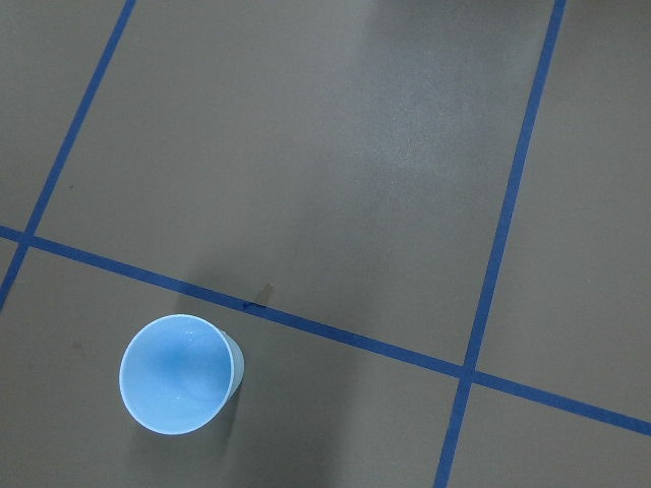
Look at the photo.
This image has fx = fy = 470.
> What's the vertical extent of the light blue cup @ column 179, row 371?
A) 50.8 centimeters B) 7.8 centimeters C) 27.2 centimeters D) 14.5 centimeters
B) 7.8 centimeters
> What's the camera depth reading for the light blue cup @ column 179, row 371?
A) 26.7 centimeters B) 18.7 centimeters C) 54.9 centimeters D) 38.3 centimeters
D) 38.3 centimeters
